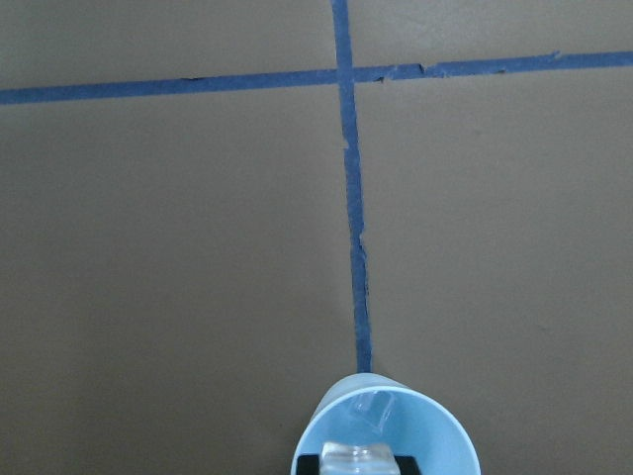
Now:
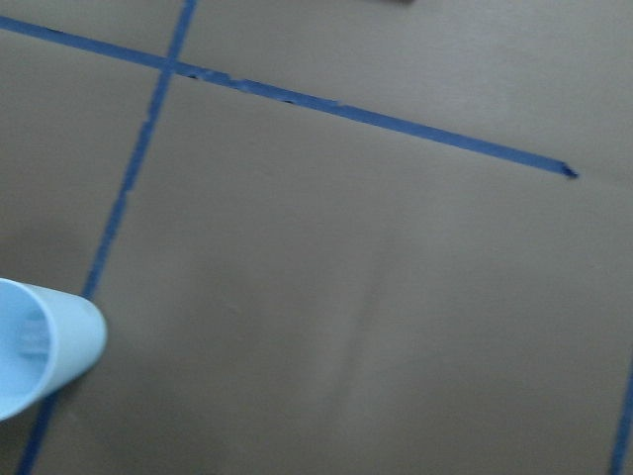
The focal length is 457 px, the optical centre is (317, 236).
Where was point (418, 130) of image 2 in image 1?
out of view
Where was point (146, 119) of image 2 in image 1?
[346, 145]
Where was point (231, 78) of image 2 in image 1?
[424, 67]
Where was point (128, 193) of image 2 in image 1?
[359, 238]
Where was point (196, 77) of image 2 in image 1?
[382, 79]
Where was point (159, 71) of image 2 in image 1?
[338, 86]
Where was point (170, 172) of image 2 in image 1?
[398, 197]
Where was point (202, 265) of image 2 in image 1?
[478, 291]
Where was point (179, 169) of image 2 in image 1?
[407, 190]
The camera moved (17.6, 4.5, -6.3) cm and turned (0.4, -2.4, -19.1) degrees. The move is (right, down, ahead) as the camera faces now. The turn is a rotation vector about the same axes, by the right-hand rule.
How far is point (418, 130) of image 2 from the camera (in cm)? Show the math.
Same point in image 1: out of view, so can't triangulate
Depth by eye ≈ 34.4 cm
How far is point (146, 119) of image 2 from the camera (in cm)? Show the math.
Same point in image 1: (346, 145)
Lens distortion: small
Without the rotation = (346, 145) rotated by (-0.4, 2.4, 19.1) degrees = (393, 166)
Parallax in x = 393 − 146 = 247 px
Pixels from centre = 393 − 317 = 76 px
Depth = (focal length × move right − pixels from centre × move ahead) / parallax = (457 × 17.6 − 76 × (-6.3)) / 247 = (8043.2 − (-478.8)) / 247 = 8522 / 247 = 34.5 cm
